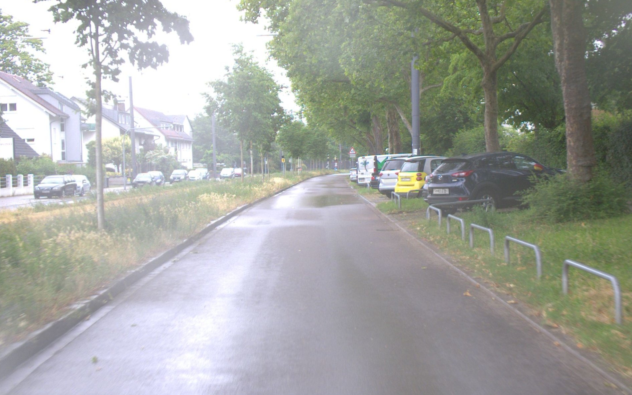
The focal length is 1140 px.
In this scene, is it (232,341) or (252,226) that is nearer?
(232,341)

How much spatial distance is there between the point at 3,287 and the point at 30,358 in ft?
1.89

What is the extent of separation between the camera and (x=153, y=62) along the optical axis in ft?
60.7

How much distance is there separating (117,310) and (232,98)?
3962 cm

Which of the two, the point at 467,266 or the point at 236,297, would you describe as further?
the point at 467,266

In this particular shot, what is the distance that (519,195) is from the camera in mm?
27187

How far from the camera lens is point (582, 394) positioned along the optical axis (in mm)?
7294

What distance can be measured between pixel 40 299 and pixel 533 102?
38.0 metres

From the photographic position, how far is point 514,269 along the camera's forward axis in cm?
1396

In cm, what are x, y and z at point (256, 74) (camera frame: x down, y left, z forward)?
(-534, 262, 4989)

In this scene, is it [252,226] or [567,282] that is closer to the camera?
[567,282]

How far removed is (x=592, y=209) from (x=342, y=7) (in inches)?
467

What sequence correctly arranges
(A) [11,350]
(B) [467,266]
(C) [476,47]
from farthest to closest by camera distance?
1. (C) [476,47]
2. (B) [467,266]
3. (A) [11,350]

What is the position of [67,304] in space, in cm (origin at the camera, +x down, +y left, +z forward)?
(100, 235, 1077)

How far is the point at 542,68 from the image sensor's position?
41.7 metres

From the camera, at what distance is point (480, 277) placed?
1413 centimetres

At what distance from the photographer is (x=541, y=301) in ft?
37.4

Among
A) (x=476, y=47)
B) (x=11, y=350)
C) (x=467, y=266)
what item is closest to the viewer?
(x=11, y=350)

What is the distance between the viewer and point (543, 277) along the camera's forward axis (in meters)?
12.8

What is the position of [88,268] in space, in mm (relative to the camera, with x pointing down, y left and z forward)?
(819, 2649, 13284)

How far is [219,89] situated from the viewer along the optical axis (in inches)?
1979

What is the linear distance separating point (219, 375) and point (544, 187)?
676 inches

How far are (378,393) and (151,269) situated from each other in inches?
323
